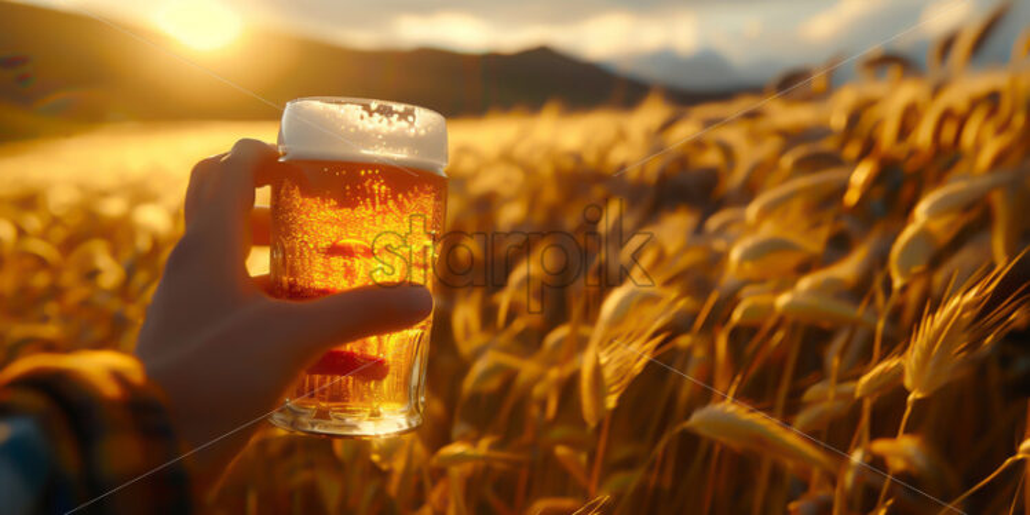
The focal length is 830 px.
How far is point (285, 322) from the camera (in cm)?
31.5
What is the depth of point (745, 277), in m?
0.49
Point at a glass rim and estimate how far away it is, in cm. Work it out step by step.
Position in the image: (369, 146)
Endpoints: (280, 125), (446, 142)
Span in the image = √((446 - 280)² + (142 - 125)²) = 167 px
Actual span ≈ 7.4 cm
Depth = focal length × actual span / span in the image = 830 × 7.4 / 167 = 36.8 cm
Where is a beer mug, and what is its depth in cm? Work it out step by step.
Position in the image: (355, 247)
Endpoints: (355, 434), (361, 101)
Span in the image = √((361 - 355)² + (434 - 101)²) = 333 px
Actual span ≈ 14.6 cm
Depth = focal length × actual span / span in the image = 830 × 14.6 / 333 = 36.4 cm
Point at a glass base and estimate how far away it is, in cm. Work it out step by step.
Position in the image: (344, 423)
Endpoints: (269, 419), (420, 424)
Span in the image = √((420 - 269)² + (424 - 419)²) = 151 px
Actual span ≈ 6.9 cm
Depth = focal length × actual span / span in the image = 830 × 6.9 / 151 = 37.9 cm
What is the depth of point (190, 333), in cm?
31.2
